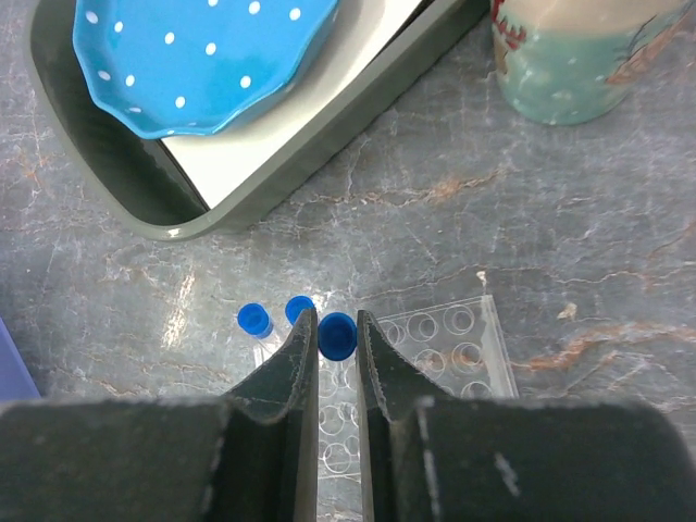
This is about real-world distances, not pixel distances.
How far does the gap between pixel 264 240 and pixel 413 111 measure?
0.423 feet

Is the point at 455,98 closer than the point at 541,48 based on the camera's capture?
No

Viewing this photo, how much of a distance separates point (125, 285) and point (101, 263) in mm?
32

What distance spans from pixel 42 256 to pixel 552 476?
42.0 centimetres

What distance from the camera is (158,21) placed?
28.2 cm

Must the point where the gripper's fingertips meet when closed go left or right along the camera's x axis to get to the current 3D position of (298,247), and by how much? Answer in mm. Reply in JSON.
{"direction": "left", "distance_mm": 29}

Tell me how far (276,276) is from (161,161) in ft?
0.418

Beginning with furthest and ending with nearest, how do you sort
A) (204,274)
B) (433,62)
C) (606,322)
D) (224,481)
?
(204,274) → (433,62) → (606,322) → (224,481)

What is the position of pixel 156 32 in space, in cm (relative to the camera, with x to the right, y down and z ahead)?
(-12.7, -15.4, 28.2)

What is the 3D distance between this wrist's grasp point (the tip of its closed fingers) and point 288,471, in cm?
9.4

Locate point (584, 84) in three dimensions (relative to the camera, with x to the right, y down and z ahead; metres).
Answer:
(0.109, -0.081, 0.192)

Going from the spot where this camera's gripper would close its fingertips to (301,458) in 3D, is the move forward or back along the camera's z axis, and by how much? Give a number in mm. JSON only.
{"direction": "back", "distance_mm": 87}

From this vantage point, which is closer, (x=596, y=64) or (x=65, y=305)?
(x=596, y=64)

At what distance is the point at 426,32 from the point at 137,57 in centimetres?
19.9

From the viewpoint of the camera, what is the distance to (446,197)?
0.255m

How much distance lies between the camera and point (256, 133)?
0.859ft

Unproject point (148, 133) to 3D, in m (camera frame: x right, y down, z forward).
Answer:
(-0.121, -0.079, 0.258)

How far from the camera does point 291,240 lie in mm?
282

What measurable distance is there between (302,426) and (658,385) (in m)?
0.218

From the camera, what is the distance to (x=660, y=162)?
222 millimetres

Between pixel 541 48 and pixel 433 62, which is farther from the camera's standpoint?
pixel 433 62

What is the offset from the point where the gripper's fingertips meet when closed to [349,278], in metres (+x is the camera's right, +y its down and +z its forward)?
(0.004, -0.010, 0.117)

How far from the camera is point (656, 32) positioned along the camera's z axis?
0.524 ft

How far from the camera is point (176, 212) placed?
28.8cm

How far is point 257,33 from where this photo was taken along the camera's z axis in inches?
10.04

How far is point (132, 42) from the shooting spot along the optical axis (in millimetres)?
288

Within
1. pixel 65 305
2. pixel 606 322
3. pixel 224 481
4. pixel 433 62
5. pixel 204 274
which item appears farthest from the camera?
pixel 65 305
